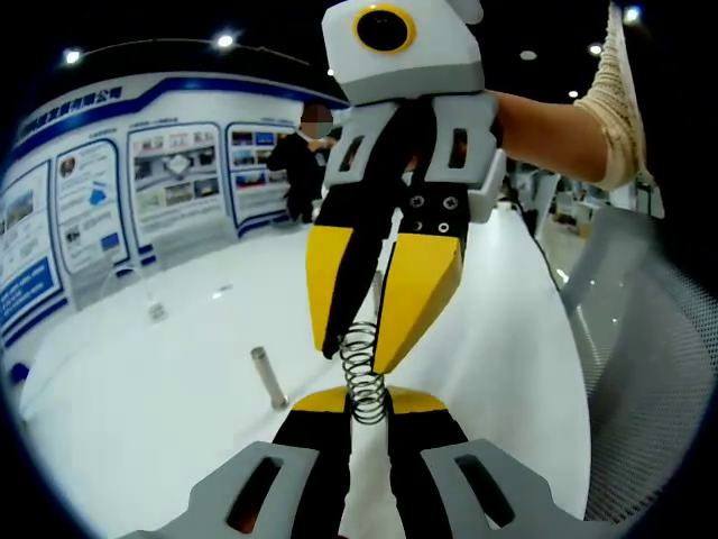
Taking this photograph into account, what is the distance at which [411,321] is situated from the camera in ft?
0.224

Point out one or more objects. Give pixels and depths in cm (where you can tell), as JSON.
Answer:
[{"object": "small coil spring", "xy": [361, 368]}, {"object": "metal pin", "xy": [267, 378], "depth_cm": 15.7}]

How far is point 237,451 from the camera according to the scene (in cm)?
12.2

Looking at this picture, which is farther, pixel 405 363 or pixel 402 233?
pixel 405 363

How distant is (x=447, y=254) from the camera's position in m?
0.066

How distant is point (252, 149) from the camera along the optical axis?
6.783ft

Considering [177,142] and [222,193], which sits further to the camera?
[222,193]

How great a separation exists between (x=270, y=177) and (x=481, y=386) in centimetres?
271.1

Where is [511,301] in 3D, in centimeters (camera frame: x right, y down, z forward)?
(21.1, 3.7, 29.0)

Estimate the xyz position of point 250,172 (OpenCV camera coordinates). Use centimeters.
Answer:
(-116.2, -107.1, 211.3)

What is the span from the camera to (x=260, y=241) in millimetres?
977

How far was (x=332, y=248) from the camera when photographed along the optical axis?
8.5 centimetres

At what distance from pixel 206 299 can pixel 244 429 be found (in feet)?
1.156

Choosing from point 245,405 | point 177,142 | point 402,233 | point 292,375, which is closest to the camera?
point 402,233

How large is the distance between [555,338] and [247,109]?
286.3 centimetres

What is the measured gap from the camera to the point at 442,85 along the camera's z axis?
0.083 m

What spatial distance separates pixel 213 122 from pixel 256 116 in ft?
1.733

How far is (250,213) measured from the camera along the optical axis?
2.220m
